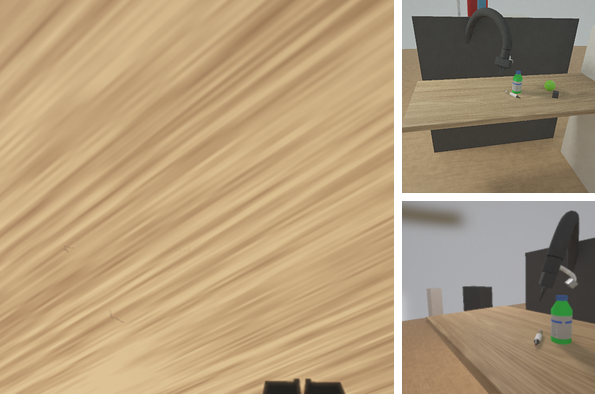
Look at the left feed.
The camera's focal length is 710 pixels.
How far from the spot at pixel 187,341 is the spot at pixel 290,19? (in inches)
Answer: 6.1 inches.
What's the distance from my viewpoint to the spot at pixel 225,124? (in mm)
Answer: 202 millimeters.
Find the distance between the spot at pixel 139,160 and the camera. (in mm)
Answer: 215 millimeters.
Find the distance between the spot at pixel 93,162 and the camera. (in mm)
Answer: 218 millimeters.
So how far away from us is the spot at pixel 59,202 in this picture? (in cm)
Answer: 23.2 centimeters.
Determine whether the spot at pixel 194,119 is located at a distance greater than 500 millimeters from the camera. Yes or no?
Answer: No.
